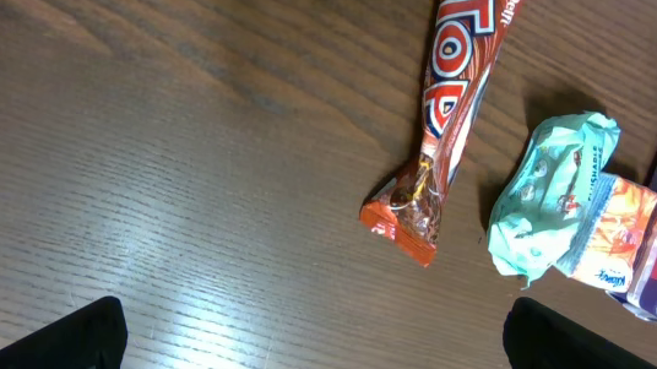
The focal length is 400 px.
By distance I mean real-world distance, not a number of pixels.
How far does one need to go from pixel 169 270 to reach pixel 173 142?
79mm

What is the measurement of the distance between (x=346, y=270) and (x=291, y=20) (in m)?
0.160

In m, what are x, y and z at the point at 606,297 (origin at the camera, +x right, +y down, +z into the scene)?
(0.219, 0.089, 0.320)

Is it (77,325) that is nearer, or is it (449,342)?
(77,325)

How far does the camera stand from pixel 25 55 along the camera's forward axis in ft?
0.660

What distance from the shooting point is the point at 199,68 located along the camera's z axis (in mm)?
221

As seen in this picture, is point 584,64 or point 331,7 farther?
point 584,64

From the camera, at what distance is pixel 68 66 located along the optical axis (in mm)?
207

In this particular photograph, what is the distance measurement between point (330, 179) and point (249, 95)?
0.234 feet

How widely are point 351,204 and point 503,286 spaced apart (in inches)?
5.33

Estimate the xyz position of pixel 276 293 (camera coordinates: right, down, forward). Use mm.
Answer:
(-34, 71, 260)

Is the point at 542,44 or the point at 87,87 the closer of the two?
the point at 87,87

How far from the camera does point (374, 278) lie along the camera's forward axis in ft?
0.895

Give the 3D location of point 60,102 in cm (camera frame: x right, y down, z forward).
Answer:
(-14.6, -4.5, 20.9)

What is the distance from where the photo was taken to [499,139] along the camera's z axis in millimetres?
270

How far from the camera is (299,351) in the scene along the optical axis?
0.273 metres

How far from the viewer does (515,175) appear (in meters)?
0.262

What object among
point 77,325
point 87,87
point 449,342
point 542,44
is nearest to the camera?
point 77,325

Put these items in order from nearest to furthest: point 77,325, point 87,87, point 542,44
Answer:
point 77,325 < point 87,87 < point 542,44

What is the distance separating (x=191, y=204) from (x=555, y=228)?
0.714 ft

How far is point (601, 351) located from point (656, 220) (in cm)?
27.3

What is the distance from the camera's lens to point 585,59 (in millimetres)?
271

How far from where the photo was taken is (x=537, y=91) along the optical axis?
0.268m
